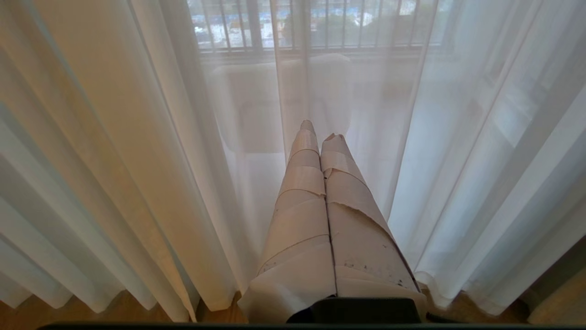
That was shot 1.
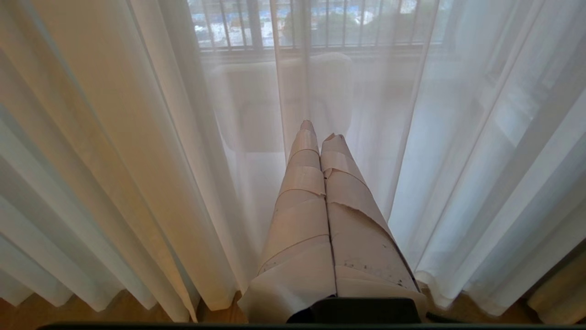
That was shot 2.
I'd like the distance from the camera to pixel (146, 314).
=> around 104.8cm
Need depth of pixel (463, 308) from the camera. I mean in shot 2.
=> around 105.5cm
